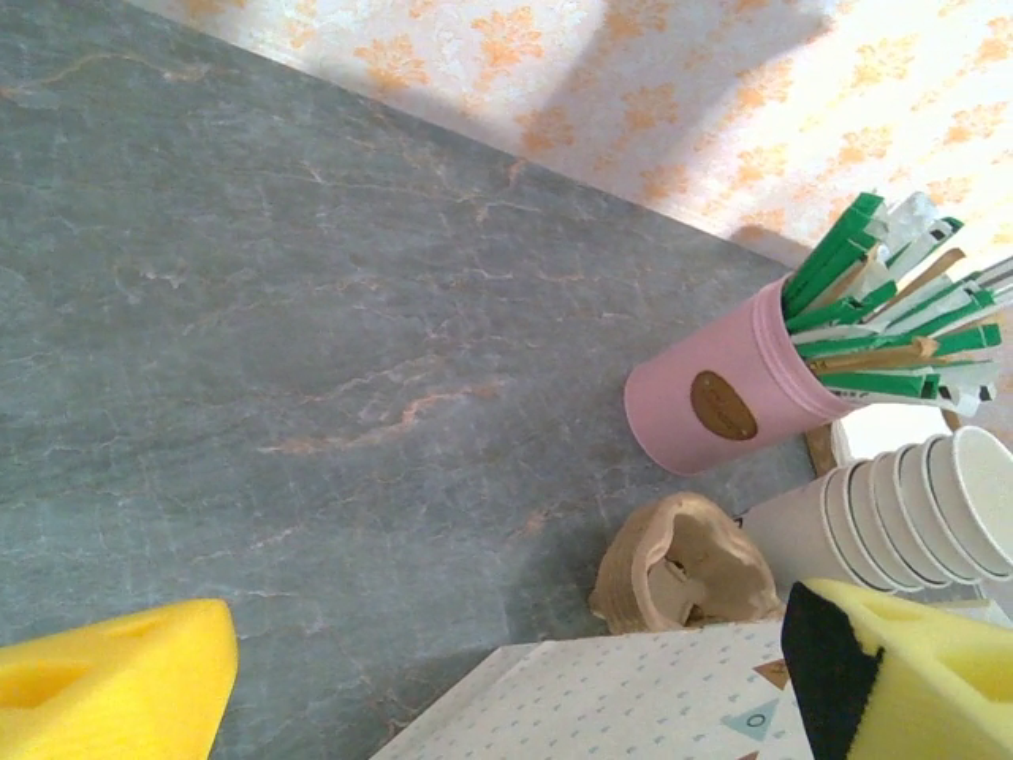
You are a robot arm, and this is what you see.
To sit at the horizontal centre of the frame, the pink holder located at x=758, y=357 should move left.
To sit at the horizontal centre of the frame, the brown oval label should move left.
